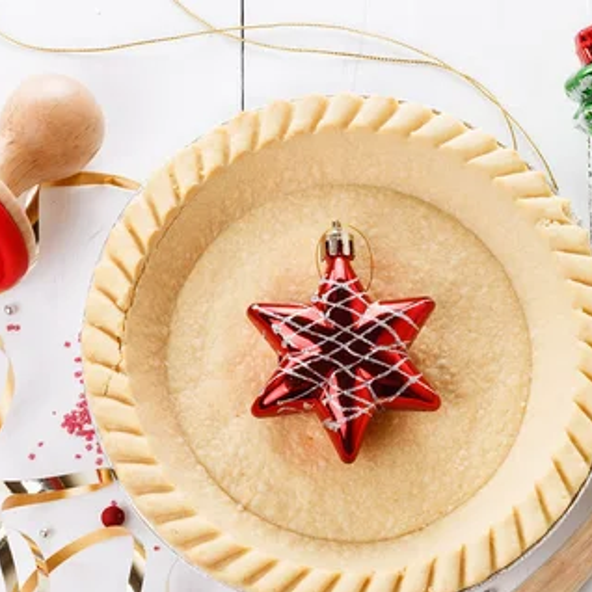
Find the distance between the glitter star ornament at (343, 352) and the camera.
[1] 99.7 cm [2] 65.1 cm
[2] 65.1 cm
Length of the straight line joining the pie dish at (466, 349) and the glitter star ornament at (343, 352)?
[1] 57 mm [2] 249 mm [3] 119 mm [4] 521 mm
[1] 57 mm
